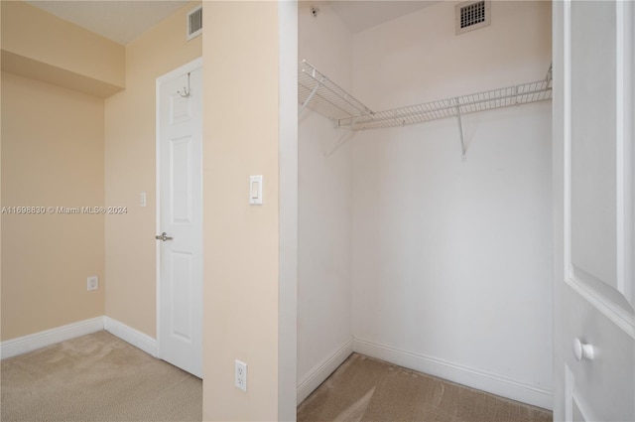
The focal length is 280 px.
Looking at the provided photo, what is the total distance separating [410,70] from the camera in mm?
2092

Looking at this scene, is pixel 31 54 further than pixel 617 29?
Yes

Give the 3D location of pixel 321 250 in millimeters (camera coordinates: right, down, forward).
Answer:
(32, 287, 2008)

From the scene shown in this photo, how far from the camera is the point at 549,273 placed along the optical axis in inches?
65.4

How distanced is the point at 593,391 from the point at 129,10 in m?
3.16

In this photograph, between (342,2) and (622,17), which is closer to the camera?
(622,17)

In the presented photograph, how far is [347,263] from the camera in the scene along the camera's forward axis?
2316 millimetres

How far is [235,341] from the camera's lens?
1.29 m

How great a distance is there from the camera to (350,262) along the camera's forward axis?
236cm

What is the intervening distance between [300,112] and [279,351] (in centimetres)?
135

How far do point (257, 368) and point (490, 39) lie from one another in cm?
236

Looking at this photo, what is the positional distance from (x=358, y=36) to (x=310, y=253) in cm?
184

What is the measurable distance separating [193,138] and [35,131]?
1552 millimetres

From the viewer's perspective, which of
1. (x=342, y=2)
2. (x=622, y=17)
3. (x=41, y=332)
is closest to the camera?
(x=622, y=17)

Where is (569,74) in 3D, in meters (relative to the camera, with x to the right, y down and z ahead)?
(0.54, -0.29, 0.60)

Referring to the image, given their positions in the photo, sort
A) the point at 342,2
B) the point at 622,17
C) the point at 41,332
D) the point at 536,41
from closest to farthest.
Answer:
the point at 622,17, the point at 536,41, the point at 342,2, the point at 41,332

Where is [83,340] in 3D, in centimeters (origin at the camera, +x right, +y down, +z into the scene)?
(-214, 118, 255)

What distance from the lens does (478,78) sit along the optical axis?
186cm

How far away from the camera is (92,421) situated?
62.6 inches

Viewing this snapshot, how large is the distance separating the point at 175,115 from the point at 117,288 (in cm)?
176

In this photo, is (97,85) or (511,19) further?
(97,85)

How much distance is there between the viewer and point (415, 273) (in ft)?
6.87

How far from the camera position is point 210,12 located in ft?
4.52
